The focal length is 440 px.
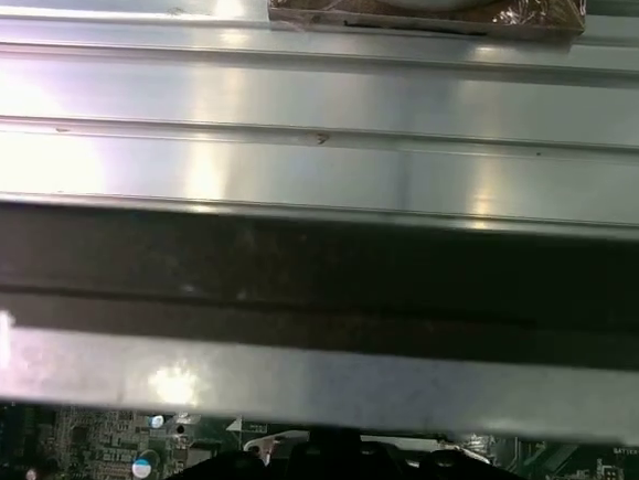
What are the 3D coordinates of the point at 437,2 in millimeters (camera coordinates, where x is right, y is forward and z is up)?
(59, 221, 118)

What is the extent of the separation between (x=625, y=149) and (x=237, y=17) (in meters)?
0.212

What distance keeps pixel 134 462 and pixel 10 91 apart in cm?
19.2

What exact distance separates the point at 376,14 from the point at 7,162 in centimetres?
20.1

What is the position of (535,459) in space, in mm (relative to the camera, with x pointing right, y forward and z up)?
(91, 182, -92)

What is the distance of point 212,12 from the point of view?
0.233m

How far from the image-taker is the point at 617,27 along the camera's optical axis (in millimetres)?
236

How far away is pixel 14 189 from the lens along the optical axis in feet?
0.696

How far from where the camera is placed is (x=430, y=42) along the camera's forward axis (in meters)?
0.234

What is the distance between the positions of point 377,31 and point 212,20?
88 mm

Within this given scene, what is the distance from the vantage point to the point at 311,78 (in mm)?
230

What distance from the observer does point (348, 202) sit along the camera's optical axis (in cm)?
22.6

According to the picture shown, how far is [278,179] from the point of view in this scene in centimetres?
22.6

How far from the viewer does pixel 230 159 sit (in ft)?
0.739

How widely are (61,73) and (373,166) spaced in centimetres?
16.7

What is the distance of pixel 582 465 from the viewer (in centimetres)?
18.3

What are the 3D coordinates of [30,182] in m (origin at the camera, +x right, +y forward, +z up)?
(-0.145, 0.213, 0.029)
